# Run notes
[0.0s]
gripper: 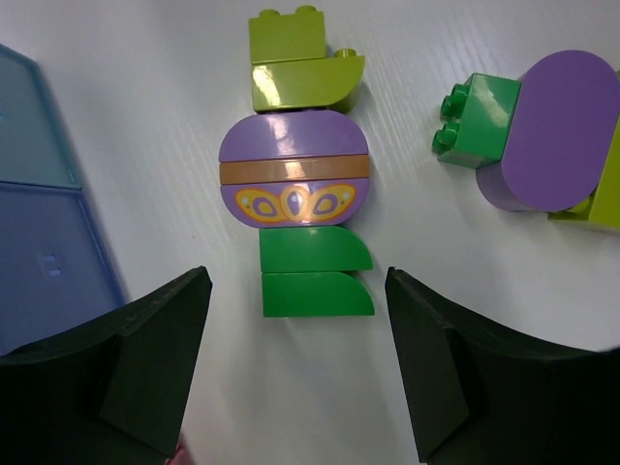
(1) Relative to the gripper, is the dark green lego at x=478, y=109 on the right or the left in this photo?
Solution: right
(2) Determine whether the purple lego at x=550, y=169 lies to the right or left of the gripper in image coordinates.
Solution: right
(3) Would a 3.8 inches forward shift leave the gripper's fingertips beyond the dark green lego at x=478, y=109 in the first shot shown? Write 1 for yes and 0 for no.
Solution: 1
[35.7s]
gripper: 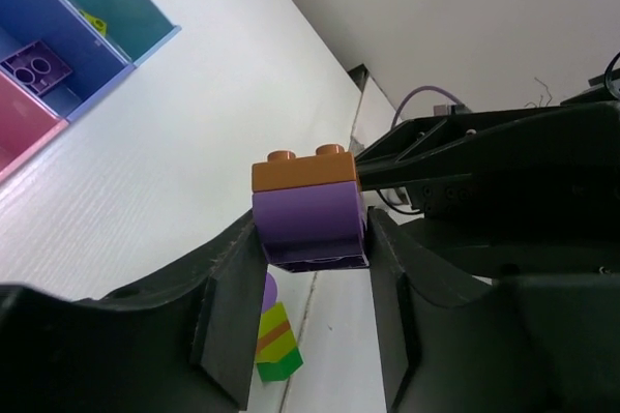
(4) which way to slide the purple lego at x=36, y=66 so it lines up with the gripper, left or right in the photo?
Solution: right
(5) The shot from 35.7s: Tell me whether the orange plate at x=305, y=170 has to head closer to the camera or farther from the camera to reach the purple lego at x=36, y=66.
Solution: farther
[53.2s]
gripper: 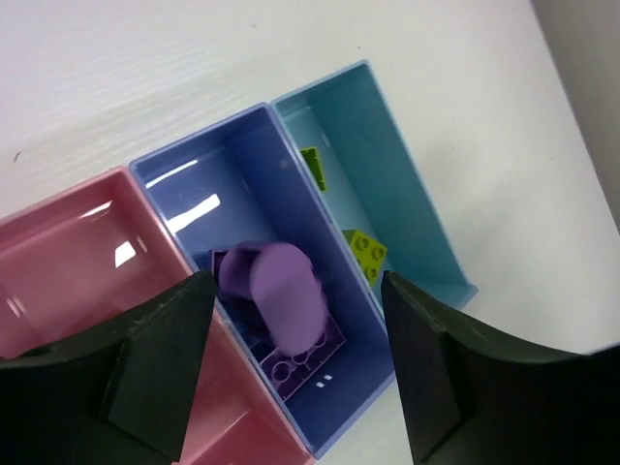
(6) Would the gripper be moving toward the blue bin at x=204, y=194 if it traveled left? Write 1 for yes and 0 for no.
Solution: 1
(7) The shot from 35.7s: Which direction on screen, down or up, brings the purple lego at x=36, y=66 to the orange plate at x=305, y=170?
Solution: down
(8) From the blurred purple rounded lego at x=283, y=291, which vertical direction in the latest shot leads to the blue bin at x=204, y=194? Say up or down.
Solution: up
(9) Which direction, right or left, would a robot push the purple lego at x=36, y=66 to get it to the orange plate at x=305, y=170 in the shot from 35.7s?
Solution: right
